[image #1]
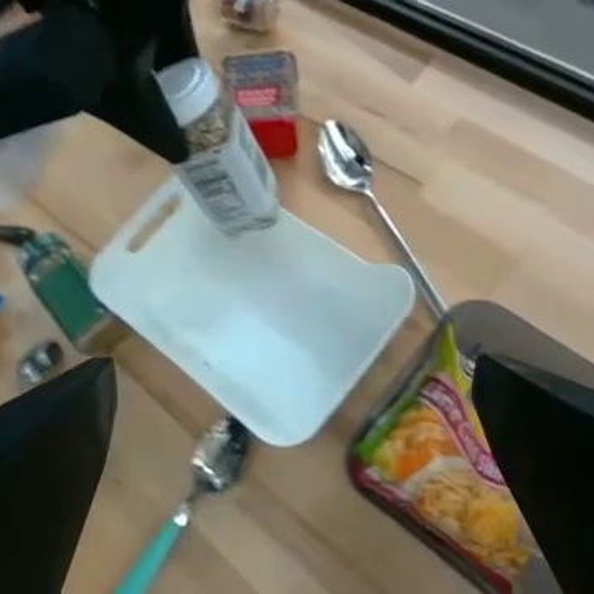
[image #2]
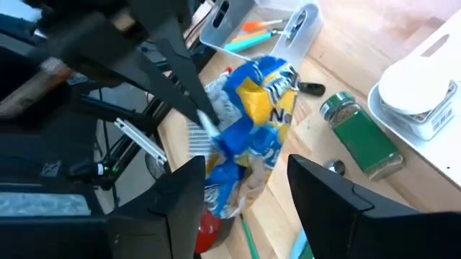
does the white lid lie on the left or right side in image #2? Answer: Right
